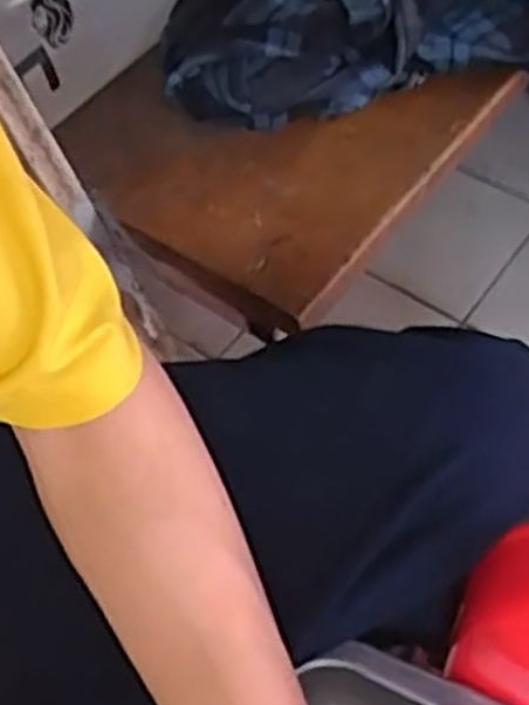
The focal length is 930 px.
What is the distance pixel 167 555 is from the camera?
0.329 metres

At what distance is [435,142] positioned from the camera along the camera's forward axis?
0.648m

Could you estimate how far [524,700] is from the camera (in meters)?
0.405

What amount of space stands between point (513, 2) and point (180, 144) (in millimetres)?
262

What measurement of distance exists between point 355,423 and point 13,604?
6.10 inches

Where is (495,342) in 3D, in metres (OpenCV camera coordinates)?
(0.102, -0.005, 0.407)

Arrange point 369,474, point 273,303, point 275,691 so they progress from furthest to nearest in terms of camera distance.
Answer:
point 273,303 > point 369,474 > point 275,691

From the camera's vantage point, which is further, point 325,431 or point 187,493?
point 325,431

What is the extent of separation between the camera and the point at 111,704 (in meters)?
0.374

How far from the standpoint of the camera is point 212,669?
1.055 feet

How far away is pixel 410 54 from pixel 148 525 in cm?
43.7

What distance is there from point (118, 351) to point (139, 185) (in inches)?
13.33

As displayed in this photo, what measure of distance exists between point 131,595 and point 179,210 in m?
0.359

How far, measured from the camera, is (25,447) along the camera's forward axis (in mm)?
370

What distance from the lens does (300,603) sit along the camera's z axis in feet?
1.226

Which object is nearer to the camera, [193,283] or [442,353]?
[442,353]

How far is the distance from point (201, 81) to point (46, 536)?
1.225 ft

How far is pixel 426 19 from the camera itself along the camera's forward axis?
63.8cm

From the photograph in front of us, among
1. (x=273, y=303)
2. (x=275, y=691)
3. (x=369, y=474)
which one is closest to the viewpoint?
(x=275, y=691)

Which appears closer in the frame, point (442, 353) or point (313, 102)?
point (442, 353)

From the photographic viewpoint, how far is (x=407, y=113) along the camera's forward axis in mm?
673

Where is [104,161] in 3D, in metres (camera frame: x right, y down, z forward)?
(-0.117, -0.140, 0.671)

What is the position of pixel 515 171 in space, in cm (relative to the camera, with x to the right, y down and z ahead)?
(32.3, -23.2, 117.1)
